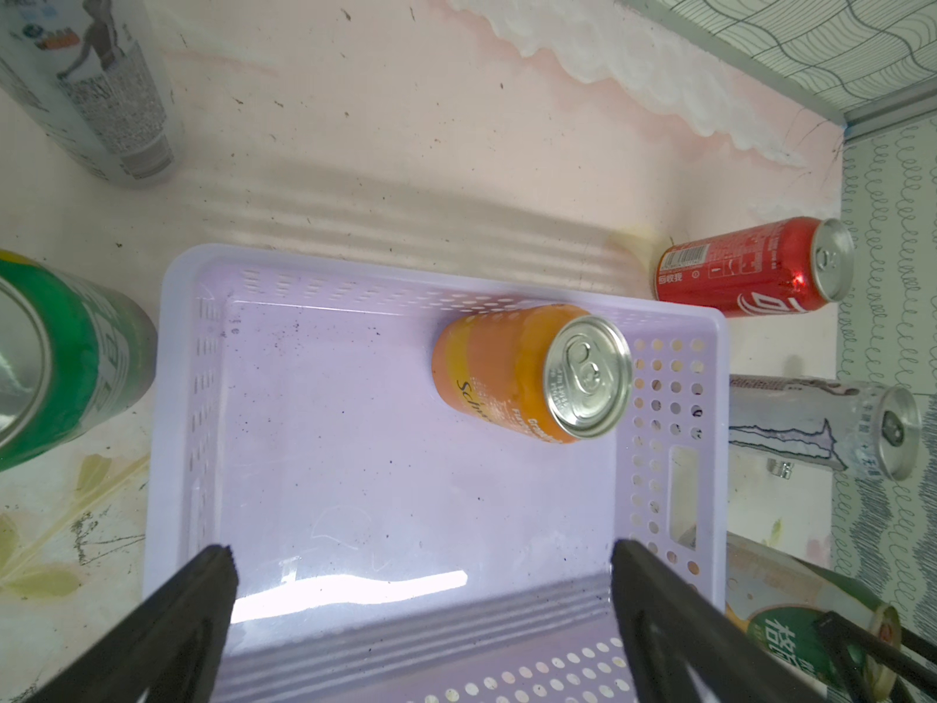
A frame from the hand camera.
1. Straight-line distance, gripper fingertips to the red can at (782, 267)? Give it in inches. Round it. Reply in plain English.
Distance from the fingertips to the red can at (782, 267): 13 in.
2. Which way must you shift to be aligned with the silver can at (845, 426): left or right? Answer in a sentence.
Relative to the gripper, the silver can at (845, 426) is on the right.
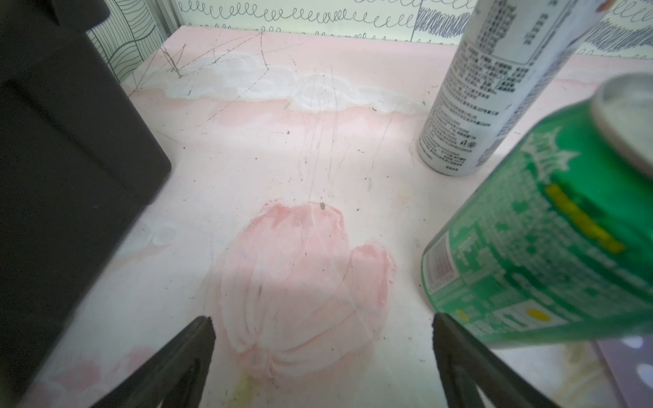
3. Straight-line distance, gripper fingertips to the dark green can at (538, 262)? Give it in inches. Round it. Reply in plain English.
Distance from the fingertips to the dark green can: 3 in.
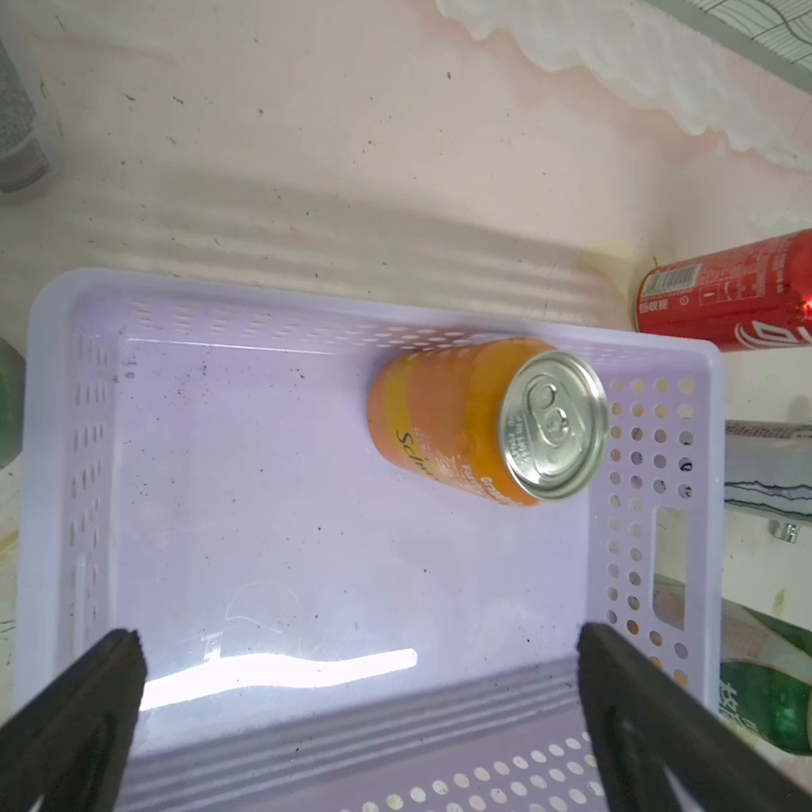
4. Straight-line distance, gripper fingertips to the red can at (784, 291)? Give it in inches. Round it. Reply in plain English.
Distance from the fingertips to the red can at (784, 291): 12 in.
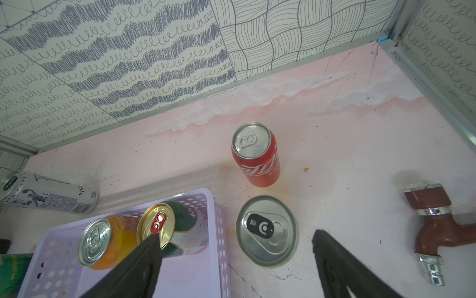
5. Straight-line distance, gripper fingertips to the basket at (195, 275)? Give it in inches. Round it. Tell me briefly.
Distance from the fingertips to the basket: 10 in.
